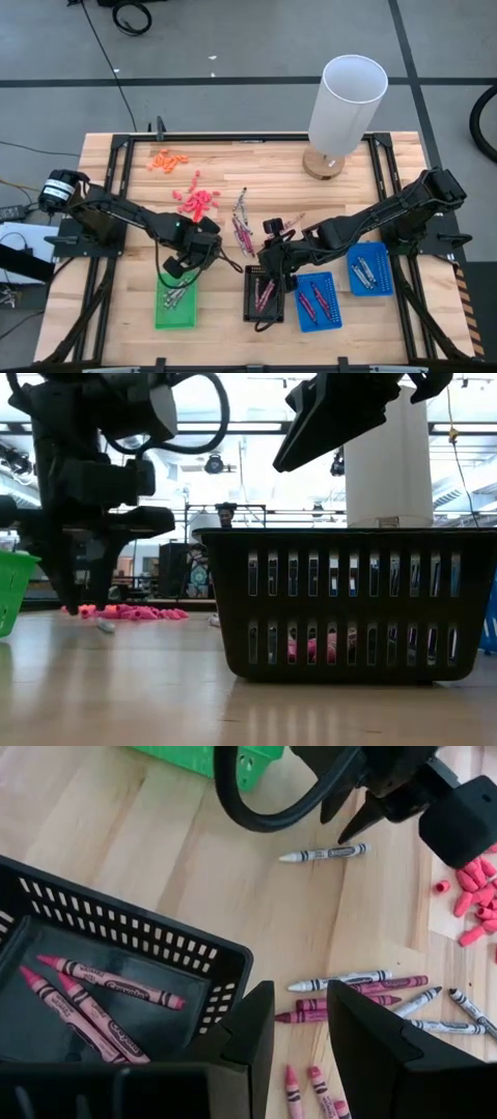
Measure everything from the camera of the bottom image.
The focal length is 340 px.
far object the black basket at (5, 881) vs point (195, 789) ... point (195, 789)
point (490, 1029) range from camera (inches) ... 11.0
d(the black basket at (5, 881), point (490, 1029)) (inches) ... 14.7
point (92, 937) depth (inches) ... 8.9
far object point (46, 865) vs point (23, 1086) ... point (46, 865)
camera range to point (451, 1055) (inches) ... 2.3
